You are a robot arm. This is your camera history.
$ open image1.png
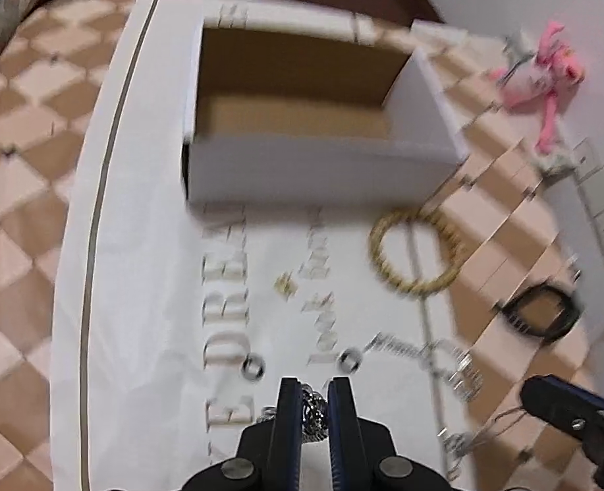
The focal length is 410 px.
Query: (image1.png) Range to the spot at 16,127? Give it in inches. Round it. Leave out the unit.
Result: 10
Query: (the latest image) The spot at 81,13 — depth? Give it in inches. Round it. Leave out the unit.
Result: 13
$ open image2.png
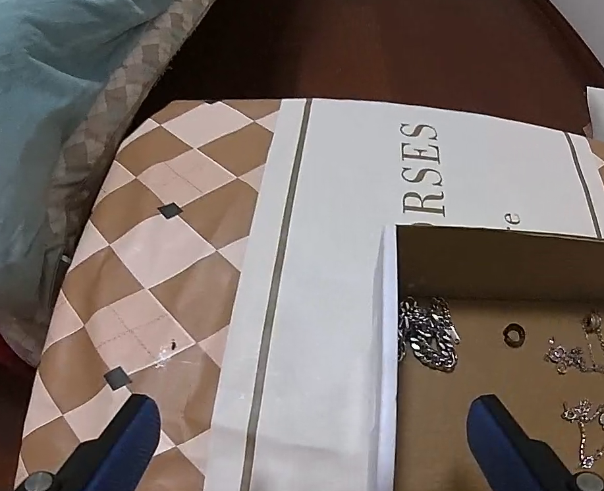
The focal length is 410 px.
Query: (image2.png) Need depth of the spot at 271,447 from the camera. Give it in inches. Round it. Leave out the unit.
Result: 7
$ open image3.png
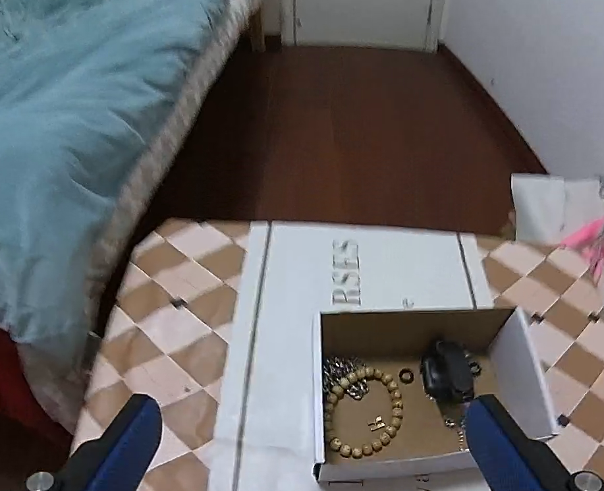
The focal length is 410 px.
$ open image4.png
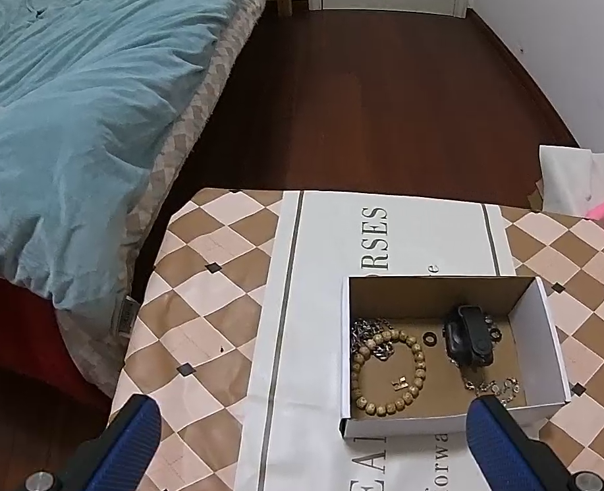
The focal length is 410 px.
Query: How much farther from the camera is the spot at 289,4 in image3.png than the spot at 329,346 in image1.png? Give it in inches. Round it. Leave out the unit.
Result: 69
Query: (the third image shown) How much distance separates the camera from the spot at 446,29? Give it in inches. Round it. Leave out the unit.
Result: 81
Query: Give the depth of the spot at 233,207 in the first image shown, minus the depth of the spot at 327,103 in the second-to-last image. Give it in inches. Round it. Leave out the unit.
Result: -54
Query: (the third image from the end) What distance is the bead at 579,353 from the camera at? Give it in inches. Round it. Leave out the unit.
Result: 8
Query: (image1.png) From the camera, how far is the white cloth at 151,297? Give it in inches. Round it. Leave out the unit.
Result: 9
